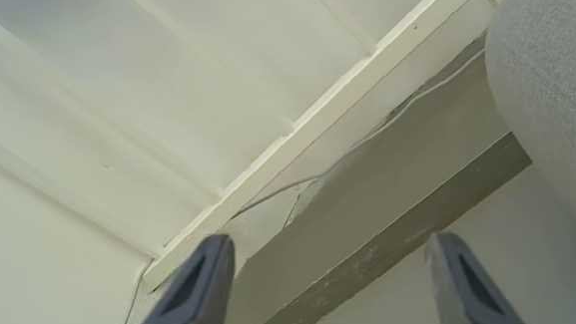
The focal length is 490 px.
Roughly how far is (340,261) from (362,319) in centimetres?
10.5

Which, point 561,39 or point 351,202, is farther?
point 351,202

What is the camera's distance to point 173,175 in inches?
43.18

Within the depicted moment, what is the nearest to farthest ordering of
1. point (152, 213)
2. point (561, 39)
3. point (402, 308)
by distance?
point (561, 39) → point (402, 308) → point (152, 213)

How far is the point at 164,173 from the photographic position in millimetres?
1086

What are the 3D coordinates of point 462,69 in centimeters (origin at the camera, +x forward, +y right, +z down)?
(94.2, 33.4, -17.7)

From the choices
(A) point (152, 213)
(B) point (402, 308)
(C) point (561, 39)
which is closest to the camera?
(C) point (561, 39)

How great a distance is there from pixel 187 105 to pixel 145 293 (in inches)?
16.32

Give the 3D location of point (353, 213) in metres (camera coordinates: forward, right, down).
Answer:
(0.915, 0.124, 0.098)

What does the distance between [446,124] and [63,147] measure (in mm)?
740

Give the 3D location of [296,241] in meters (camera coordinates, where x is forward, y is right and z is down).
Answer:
(1.019, 0.019, 0.168)

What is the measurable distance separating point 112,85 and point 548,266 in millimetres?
880

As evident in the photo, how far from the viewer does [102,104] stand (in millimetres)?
1055

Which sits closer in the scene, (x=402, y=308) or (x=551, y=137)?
(x=551, y=137)

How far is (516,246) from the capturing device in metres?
0.657

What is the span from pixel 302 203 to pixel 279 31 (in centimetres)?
37.3

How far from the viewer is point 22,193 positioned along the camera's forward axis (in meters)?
0.958

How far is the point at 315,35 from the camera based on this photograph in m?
1.041

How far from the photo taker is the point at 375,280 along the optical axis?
0.843m

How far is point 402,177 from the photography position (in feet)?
2.845

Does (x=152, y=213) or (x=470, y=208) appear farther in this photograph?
(x=152, y=213)

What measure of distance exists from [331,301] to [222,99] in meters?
0.499

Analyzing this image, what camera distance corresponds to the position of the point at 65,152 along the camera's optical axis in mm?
1003
